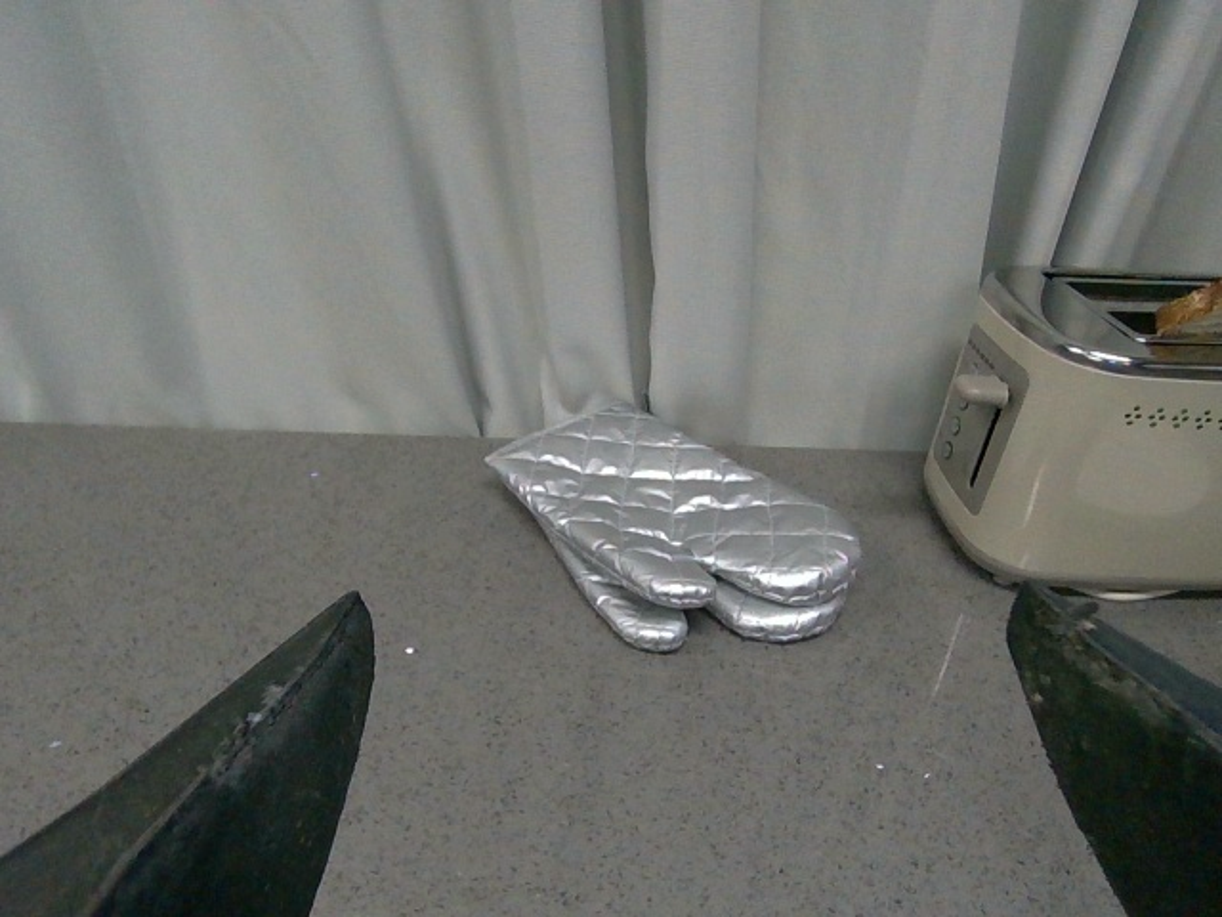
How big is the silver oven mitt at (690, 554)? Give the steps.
Physical span ≈ 27.8 cm
Edges: (497, 453), (829, 626)
Apparent span = √((829 - 497)² + (626 - 453)²) = 374 px
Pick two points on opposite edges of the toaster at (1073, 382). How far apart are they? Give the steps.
Physical span ≈ 22.3 cm
Edges: (1073, 272), (1073, 587)
Apparent span = 587 - 272 = 315 px
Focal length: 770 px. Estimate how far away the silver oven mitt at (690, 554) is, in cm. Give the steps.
Depth = focal length × physical span / apparent span = 770 × 27.8 / 374 = 57.2 cm
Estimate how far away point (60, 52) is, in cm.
52.9
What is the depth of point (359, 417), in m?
0.685
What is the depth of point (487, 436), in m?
0.696
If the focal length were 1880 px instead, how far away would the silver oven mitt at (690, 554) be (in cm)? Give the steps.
Depth = focal length × physical span / apparent span = 1880 × 27.8 / 374 = 139.7 cm
